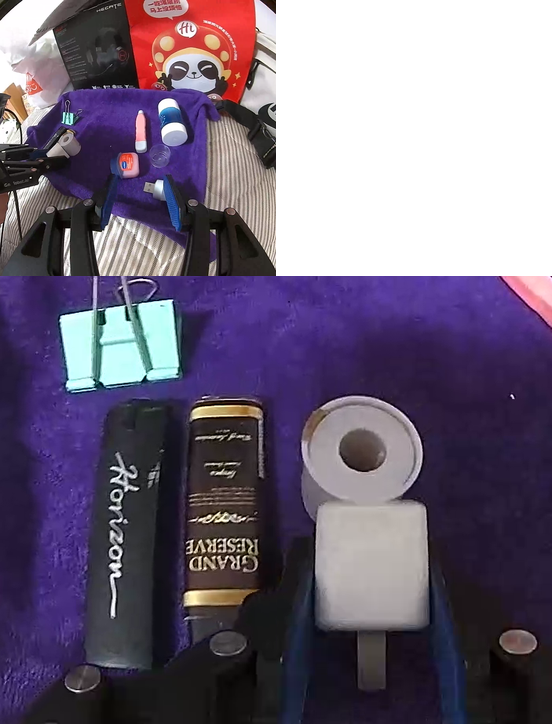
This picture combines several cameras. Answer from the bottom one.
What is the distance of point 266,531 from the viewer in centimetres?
13.4

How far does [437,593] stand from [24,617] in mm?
113

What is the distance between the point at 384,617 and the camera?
102 mm

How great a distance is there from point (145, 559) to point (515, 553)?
0.354 feet

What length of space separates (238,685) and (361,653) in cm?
3.8

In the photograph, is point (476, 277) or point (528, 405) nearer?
point (528, 405)

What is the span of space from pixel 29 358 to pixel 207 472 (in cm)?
8.7

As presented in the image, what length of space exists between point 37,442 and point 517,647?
151 mm

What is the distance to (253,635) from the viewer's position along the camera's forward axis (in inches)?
3.46

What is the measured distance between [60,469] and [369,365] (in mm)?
112

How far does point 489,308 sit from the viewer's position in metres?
0.170

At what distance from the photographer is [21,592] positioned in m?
0.128

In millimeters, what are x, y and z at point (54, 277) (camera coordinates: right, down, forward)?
(-94, -84, 166)

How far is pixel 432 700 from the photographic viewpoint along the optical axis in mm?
119

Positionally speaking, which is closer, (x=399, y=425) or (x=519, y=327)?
(x=399, y=425)

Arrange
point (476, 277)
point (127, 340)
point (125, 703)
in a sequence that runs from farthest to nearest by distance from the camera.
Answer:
point (476, 277) > point (127, 340) > point (125, 703)

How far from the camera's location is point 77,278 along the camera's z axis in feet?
0.559

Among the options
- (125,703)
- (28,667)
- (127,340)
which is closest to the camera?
(125,703)

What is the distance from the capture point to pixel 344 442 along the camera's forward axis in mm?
118

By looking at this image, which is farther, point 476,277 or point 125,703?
point 476,277

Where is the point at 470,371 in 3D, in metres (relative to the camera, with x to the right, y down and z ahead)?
(0.069, -0.045, 0.158)

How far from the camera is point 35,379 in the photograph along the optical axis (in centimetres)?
15.7

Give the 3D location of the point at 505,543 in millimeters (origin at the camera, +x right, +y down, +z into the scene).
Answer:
(70, 15, 136)
